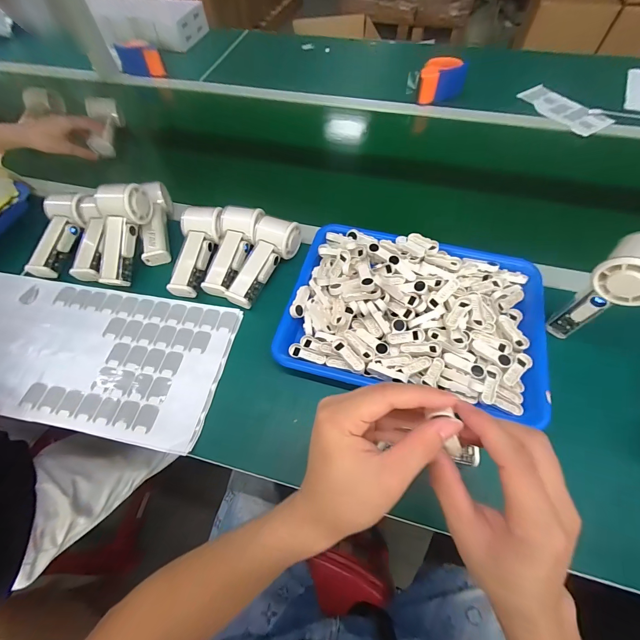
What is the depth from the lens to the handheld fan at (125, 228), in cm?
47.6
